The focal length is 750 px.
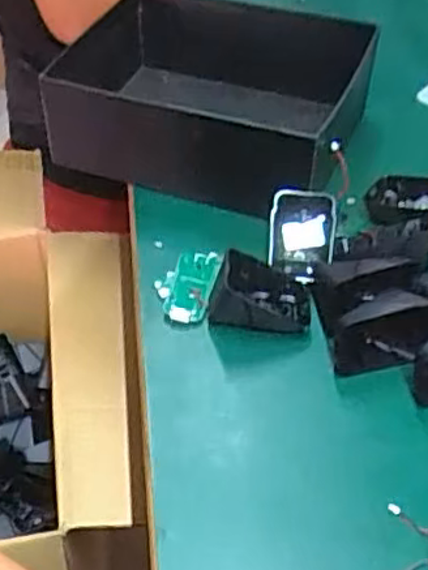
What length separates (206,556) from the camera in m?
0.41

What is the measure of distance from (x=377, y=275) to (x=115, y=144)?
0.24 m

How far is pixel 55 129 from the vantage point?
2.033ft

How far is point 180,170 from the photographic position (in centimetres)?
60.0

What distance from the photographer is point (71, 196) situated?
100.0 cm

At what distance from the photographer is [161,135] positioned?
57.8cm

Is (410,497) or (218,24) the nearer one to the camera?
(410,497)

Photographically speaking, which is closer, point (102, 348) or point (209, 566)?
point (209, 566)

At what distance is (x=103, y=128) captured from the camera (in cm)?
60.0

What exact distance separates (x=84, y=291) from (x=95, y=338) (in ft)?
0.17

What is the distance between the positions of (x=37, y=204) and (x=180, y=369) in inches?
16.43

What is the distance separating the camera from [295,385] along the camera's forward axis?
0.50 m

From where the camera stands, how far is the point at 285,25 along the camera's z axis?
25.83 inches

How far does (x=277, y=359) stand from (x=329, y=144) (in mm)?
165

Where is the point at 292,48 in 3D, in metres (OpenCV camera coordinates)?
(0.067, -0.205, 0.677)

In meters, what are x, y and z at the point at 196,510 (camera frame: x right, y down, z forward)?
(-0.010, 0.132, 0.433)

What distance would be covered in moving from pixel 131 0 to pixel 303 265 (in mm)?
295

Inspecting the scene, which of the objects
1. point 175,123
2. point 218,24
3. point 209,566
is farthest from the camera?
point 218,24

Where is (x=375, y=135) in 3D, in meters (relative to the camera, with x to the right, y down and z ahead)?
(0.147, -0.138, 0.720)

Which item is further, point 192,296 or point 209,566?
point 192,296

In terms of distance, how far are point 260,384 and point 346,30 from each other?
0.32 m

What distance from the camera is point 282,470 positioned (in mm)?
455

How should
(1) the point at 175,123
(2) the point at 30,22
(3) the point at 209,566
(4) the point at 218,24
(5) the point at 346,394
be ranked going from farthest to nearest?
(2) the point at 30,22 > (4) the point at 218,24 > (1) the point at 175,123 > (5) the point at 346,394 > (3) the point at 209,566
